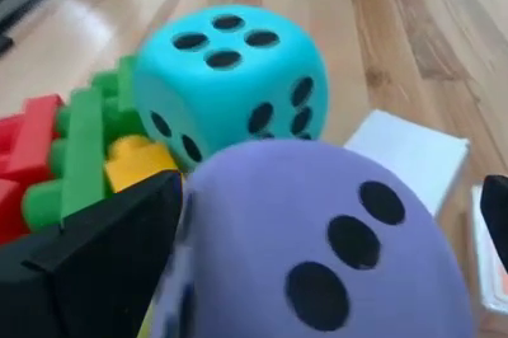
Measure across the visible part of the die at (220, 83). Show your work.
Real span ≈ 10.2 cm
Endpoints: (136, 104), (321, 58)
Span in the image = √((321 - 136)² + (104 - 58)²) = 191 px
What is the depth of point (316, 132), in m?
0.237
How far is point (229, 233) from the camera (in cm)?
9.6
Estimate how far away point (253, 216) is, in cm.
9.9
